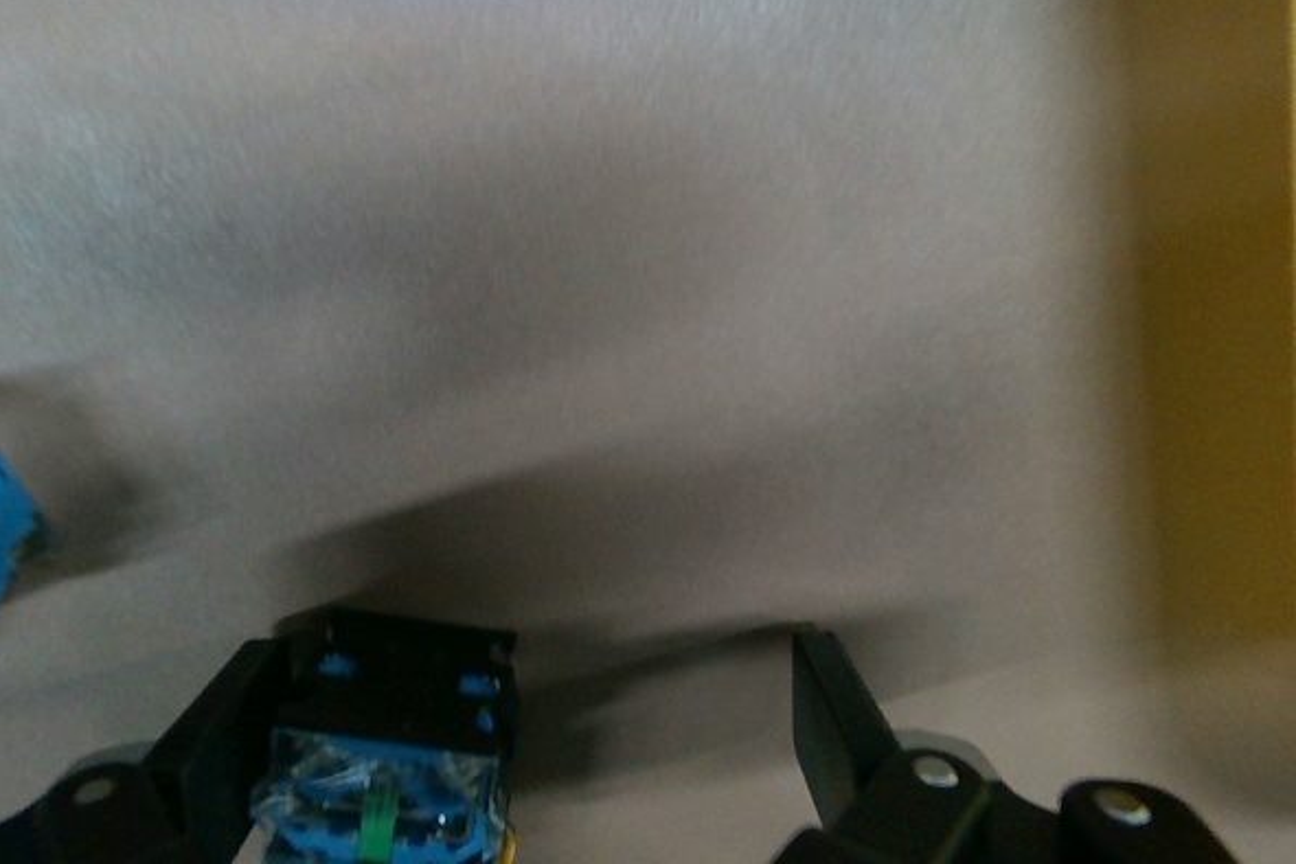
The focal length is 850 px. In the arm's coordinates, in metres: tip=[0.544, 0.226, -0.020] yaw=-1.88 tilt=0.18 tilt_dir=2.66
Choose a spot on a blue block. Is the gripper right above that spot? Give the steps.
Blue block: pixel (387, 744)
Where the gripper would land: (543, 650)
Gap right in the picture ≈ -0.018 m
Gap up in the picture ≈ 0.016 m (as if seen from straight overhead; perspective puts the point's pixel below the landing spot)
Picture right, in the arm's axes = (cos(yaw), sin(yaw)) = (cos(-1.88), sin(-1.88)) = (-0.304, -0.953)
Picture up, in the arm's axes = (-sin(yaw), cos(yaw)) = (0.953, -0.304)
Move = gap right × picture right + gap up × picture up = -0.018 × (-0.304, -0.953) + 0.016 × (0.953, -0.304) = (0.021, 0.012) m
Goal = tip + move = (0.544, 0.226) + (0.021, 0.012) = (0.565, 0.238) m
Distance to move = √(0.021² + 0.012²) = 0.024 m
Lined up (within 0.02 m)? 0.024 ≥ 0.02, so no
